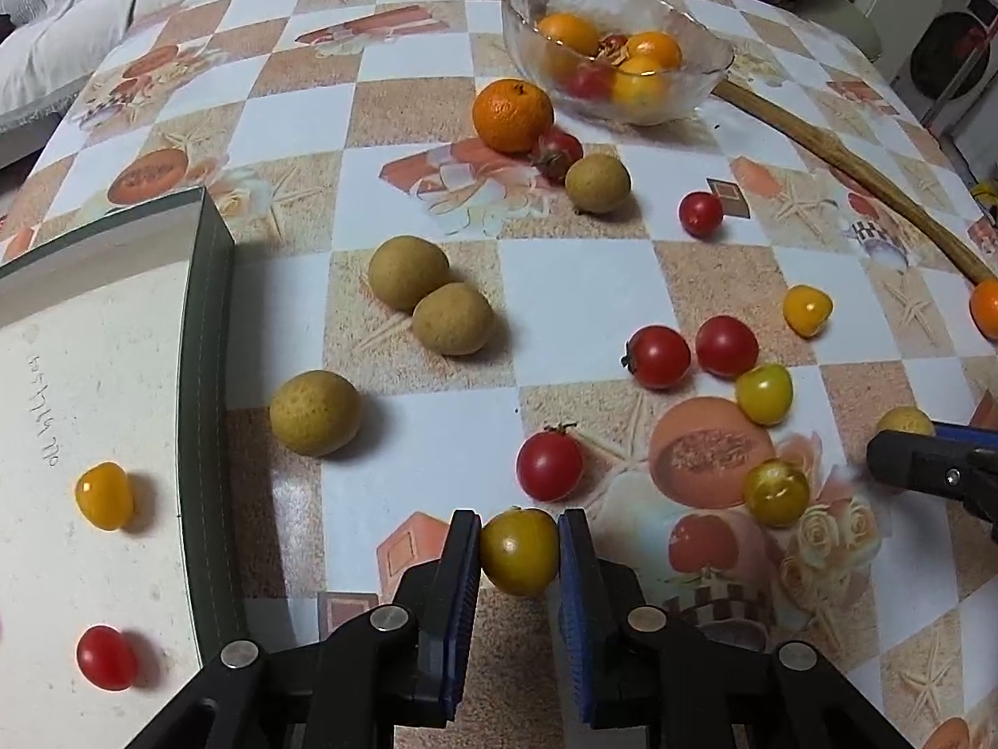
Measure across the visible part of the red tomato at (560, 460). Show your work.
True span ≈ 2.1 cm
Edge pixels: (517, 479), (584, 450)
Span in pixels = sqrt((584 - 517)^2 + (479 - 450)^2) = 73 px
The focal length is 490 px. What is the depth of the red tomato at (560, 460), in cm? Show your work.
Depth = focal length * true span / span in pixels = 490 * 2.1 / 73 = 14.1 cm
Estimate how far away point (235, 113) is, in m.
0.21
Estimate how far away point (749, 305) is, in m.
0.19
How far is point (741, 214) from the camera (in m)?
0.21
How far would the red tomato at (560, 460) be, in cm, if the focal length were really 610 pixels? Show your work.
Depth = focal length * true span / span in pixels = 610 * 2.1 / 73 = 17.5 cm
